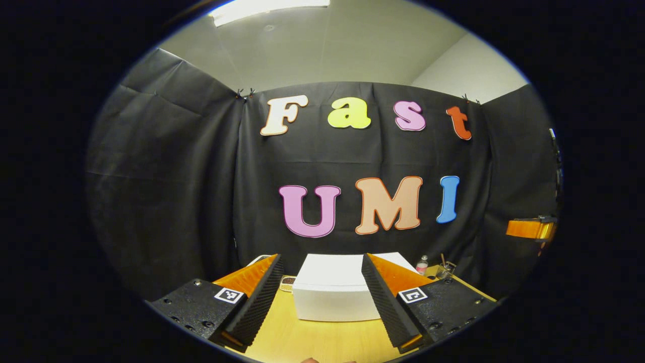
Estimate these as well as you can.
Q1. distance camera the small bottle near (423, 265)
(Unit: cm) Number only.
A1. 61.5

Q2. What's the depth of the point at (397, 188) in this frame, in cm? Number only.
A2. 71.8

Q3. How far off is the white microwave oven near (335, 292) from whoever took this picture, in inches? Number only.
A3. 14.0

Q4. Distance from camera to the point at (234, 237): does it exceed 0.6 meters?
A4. yes

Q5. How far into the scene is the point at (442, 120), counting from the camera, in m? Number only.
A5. 0.707

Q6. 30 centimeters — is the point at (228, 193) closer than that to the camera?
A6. no

